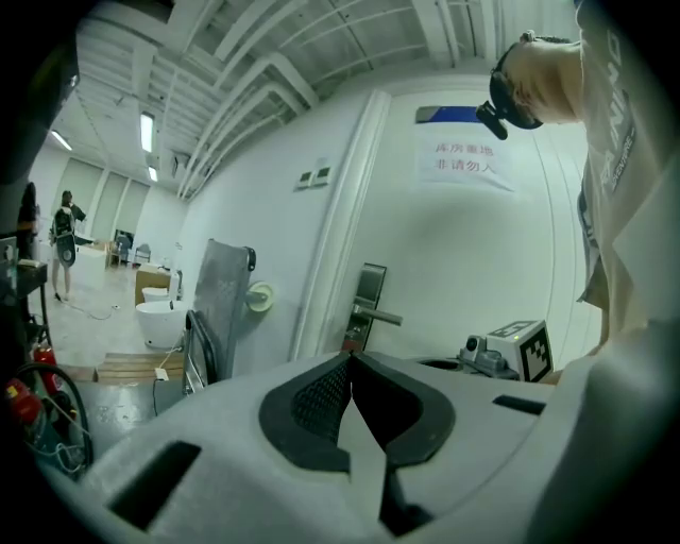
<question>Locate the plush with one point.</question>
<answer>Not visible</answer>
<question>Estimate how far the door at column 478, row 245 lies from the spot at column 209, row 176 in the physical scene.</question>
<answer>3.826 meters</answer>
